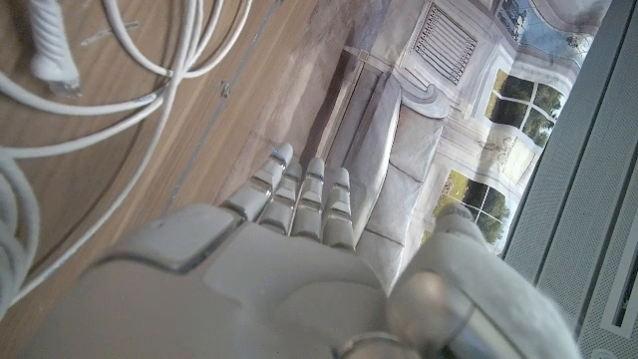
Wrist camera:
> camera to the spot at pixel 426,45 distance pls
The camera is 644 millimetres from the spot at pixel 426,45.
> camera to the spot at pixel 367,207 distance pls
The camera is 614 millimetres from the spot at pixel 367,207.
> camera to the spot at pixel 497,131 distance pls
The camera is 696 millimetres from the spot at pixel 497,131.
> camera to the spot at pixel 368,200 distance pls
The camera is 613 millimetres from the spot at pixel 368,200.
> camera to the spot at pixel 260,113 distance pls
The camera is 587 millimetres from the spot at pixel 260,113.
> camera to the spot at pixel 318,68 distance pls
The camera is 611 millimetres from the spot at pixel 318,68.
